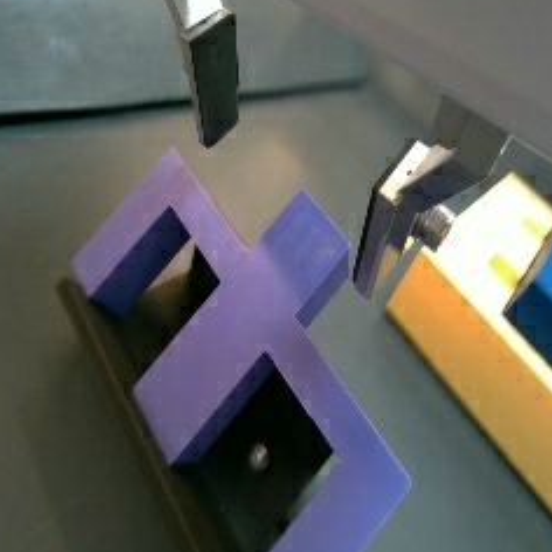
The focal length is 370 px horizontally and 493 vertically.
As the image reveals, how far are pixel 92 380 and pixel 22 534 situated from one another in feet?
0.184

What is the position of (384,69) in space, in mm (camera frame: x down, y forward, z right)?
(-231, 540, 162)

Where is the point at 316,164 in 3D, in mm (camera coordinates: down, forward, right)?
(-87, 381, 43)

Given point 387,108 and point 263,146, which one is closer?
point 263,146

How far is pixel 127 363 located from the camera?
17.0 cm

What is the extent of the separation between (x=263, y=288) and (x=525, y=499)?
21.7cm

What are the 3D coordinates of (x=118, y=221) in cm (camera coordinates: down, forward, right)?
(-2.1, 17.9, -7.9)

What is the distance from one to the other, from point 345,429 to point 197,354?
0.210 feet

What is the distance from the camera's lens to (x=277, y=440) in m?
0.195

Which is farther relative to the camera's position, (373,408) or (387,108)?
(387,108)

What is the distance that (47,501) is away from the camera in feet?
0.494

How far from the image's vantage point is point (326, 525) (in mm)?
130

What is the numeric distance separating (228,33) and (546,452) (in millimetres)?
260

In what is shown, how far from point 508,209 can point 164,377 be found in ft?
1.128

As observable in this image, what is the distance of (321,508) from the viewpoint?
0.434ft

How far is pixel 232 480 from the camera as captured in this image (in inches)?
6.93

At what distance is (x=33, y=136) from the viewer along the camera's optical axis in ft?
0.847

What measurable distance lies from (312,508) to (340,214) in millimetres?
244

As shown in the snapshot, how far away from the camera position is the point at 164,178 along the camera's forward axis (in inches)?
7.10

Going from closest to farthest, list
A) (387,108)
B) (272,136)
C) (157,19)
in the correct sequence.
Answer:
1. (157,19)
2. (272,136)
3. (387,108)

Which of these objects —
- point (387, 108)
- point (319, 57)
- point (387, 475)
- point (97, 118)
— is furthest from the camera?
point (387, 108)

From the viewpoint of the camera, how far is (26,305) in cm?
19.1

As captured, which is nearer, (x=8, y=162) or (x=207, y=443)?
(x=207, y=443)
